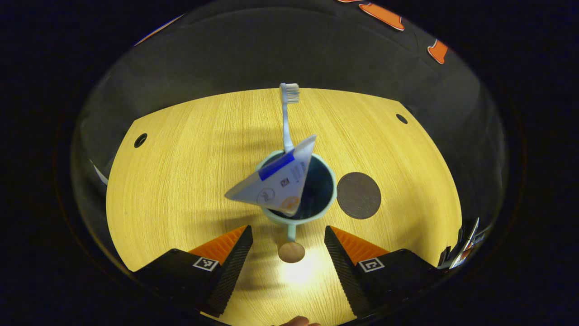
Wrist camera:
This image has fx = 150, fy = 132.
In this picture, how far from the camera is the coaster at column 358, row 195? Measure in centimetres. Reply in plain English.
Answer:
Along the camera's viewing axis, the coaster at column 358, row 195 is 27.2 cm out.
In this picture, how far from the camera is the desk at column 181, row 181? Measure in centimetres. Reply in plain English.
Answer:
Along the camera's viewing axis, the desk at column 181, row 181 is 24.9 cm out.
In this picture, how far from the camera is point column 362, row 206? Measure in centimetres. Reply in plain English.
Answer:
Along the camera's viewing axis, point column 362, row 206 is 26.1 cm out.
In this picture, how far from the camera is point column 393, row 183? Measure in centimetres. Reply in plain English.
Answer:
Along the camera's viewing axis, point column 393, row 183 is 29.5 cm out.
